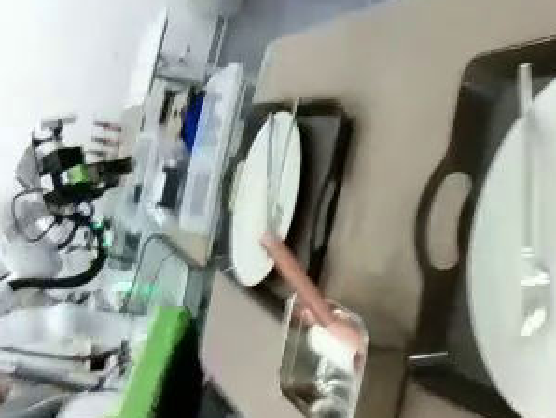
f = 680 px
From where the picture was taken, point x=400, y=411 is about 61.0 centimetres away.
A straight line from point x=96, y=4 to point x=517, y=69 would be 492.8 centimetres long.
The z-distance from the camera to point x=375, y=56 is 78.6 centimetres.
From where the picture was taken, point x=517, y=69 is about 52.3 centimetres away.
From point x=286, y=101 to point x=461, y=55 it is 39.9 centimetres.
